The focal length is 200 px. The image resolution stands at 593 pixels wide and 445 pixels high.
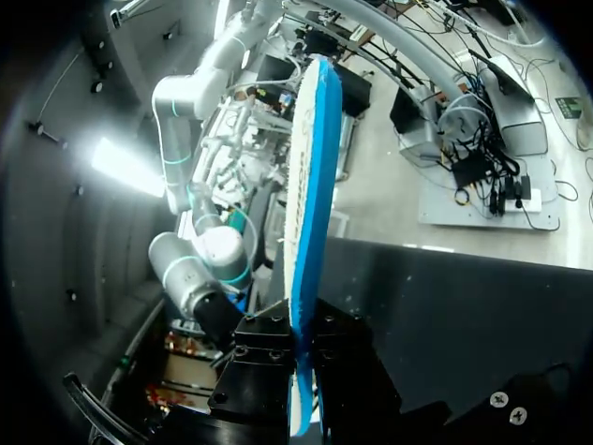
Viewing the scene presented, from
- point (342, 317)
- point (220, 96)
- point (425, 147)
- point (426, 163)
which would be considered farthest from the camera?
point (426, 163)

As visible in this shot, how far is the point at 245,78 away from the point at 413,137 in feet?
18.996

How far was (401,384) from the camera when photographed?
0.568 ft

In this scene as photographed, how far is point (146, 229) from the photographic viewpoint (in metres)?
3.809

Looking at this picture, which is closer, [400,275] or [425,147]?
[400,275]

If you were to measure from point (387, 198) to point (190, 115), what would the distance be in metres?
1.270

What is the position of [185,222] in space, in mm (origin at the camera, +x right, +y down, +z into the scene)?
(-3051, -19, 4818)

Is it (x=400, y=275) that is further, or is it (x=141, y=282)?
(x=141, y=282)

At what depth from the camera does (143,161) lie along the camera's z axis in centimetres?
273.0

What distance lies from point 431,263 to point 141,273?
5589mm

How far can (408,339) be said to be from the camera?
200 millimetres

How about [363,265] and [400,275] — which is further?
[363,265]

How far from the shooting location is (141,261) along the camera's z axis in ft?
12.378

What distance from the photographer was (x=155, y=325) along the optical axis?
362.9cm

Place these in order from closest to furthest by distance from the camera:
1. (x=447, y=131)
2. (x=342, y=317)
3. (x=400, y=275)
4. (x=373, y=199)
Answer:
(x=342, y=317) → (x=400, y=275) → (x=447, y=131) → (x=373, y=199)

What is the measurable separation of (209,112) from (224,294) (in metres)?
0.435

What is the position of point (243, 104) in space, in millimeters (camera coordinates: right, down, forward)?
(-526, -1151, 1636)

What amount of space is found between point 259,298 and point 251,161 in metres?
3.787

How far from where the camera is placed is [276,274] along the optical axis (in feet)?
2.605

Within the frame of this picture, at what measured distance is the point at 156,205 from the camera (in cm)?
416.3

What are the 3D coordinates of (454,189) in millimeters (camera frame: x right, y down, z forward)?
(757, -165, 719)

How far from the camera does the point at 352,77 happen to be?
1.653 m

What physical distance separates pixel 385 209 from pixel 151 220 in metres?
5.071
